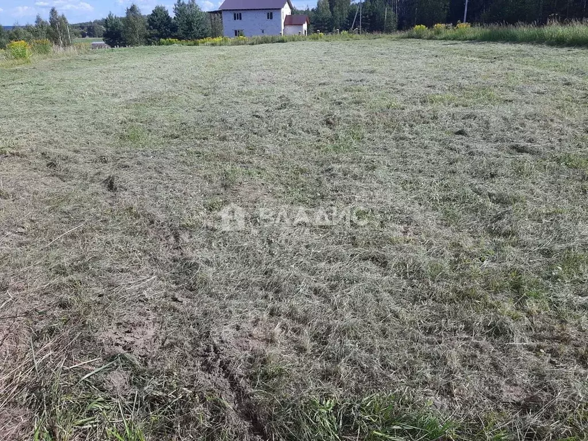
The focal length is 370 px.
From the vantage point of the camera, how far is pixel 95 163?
374cm

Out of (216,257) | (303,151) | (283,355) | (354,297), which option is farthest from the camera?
(303,151)

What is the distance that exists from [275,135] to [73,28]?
67556 mm

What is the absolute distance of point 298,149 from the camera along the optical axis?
12.9 feet

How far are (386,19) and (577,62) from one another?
3247cm

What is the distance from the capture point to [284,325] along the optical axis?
1.73 metres

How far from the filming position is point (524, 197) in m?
2.68

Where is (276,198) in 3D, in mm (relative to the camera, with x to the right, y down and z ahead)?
(-140, -177, 2959)

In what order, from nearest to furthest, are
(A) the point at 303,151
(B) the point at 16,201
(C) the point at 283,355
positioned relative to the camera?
(C) the point at 283,355 < (B) the point at 16,201 < (A) the point at 303,151

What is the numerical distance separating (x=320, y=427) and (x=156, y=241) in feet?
5.31

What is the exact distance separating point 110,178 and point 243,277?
78.4 inches

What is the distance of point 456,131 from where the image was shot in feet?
13.3

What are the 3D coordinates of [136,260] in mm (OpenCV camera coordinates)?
(-942, 243, 2221)

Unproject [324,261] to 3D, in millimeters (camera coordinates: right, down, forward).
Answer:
(179, 239, 2158)

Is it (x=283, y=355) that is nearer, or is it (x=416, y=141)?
(x=283, y=355)

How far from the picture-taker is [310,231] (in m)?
2.47

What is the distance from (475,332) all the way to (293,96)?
5.07 m

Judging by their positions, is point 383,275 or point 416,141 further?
point 416,141

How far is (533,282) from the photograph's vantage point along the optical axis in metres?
1.87

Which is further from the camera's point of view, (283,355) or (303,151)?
(303,151)

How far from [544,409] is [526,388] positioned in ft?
0.29

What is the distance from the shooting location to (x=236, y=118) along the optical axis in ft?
16.5

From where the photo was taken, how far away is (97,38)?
67750mm
